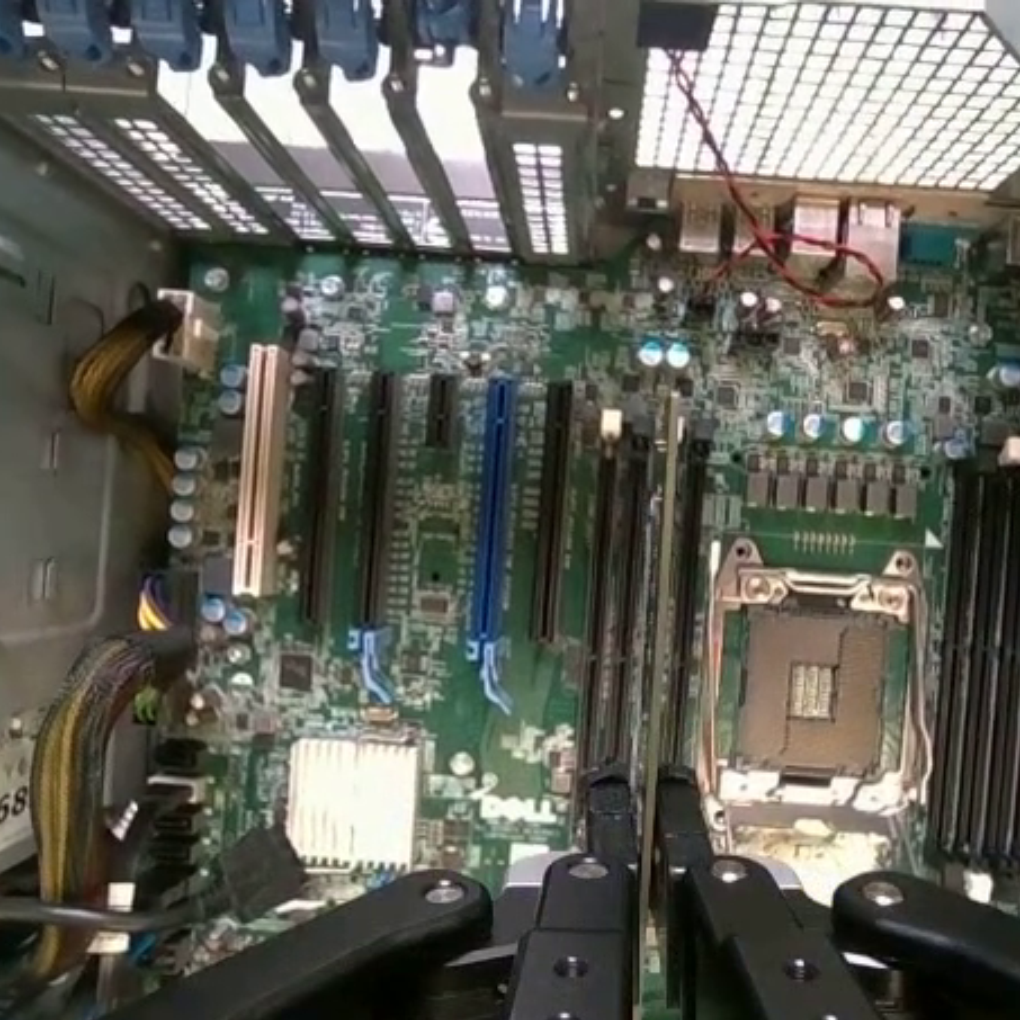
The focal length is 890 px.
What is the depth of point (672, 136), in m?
0.25
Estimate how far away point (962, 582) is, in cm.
30.6
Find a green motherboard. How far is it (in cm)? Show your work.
Location: (537, 471)
Edges: (198, 575), (954, 558)
Span in pixels = sqrt((954 - 198)^2 + (575 - 558)^2) = 756 px
True span: about 26.6 cm
Distance = focal length * true span / span in pixels = 890 * 26.6 / 756 = 31.3 cm
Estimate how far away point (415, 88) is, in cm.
20.4
